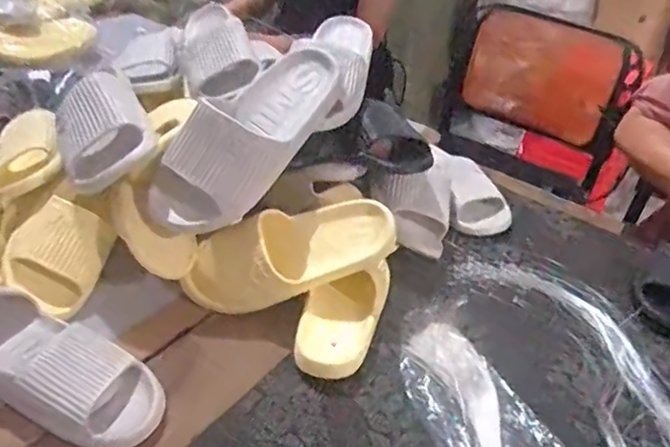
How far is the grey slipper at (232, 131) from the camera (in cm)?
72.3
